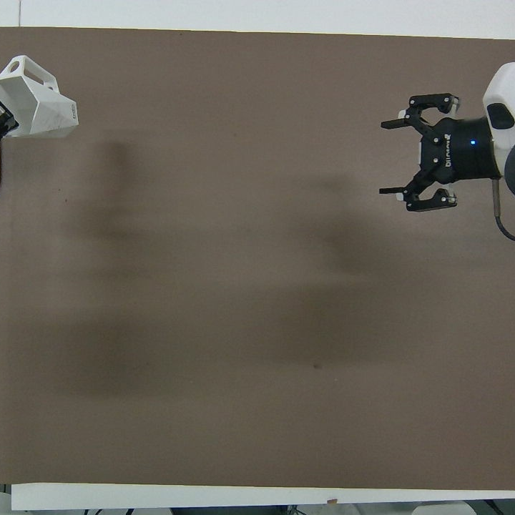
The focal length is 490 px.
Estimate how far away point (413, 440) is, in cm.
83.1
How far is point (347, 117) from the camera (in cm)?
87.7
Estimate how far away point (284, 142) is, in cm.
87.5
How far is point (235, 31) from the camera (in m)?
0.88
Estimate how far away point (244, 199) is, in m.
0.86
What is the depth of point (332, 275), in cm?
85.0
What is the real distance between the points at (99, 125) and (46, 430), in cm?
53.8
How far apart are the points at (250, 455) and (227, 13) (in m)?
0.78
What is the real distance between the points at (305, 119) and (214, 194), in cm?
21.4
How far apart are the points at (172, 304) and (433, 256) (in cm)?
46.3
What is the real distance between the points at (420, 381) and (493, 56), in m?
0.60
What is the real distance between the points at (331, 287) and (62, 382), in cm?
49.3
